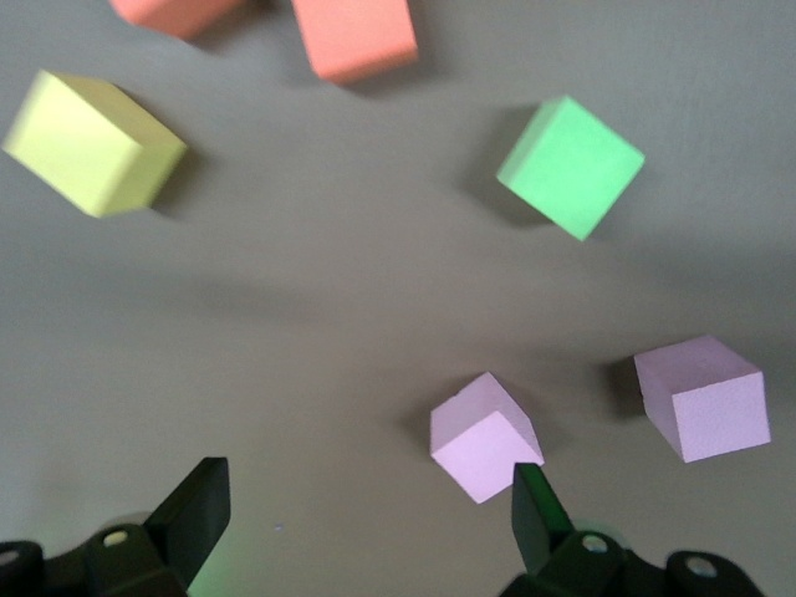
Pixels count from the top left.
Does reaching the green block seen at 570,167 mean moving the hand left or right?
Right for the green block seen at 570,167.
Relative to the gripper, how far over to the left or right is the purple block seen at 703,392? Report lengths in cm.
Estimate: 21.6 centimetres to the right.
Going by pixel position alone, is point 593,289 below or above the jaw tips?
Point 593,289 appears above the jaw tips in the picture.
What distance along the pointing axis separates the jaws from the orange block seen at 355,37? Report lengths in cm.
Around 12.2 centimetres to go.
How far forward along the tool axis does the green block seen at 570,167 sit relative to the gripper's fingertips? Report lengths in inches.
The green block seen at 570,167: 5.2 inches.
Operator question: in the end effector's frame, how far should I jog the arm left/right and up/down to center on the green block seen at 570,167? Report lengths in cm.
The sideways and vertical offset from the gripper's axis to the green block seen at 570,167 is 10.9 centimetres to the right and 13.2 centimetres up.
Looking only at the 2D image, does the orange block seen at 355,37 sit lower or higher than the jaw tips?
The orange block seen at 355,37 is higher in the 2D image.
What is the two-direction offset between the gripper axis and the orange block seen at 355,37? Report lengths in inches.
Go 0.6 inches to the left and 7.9 inches up.
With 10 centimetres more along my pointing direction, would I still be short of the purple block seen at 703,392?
Yes.
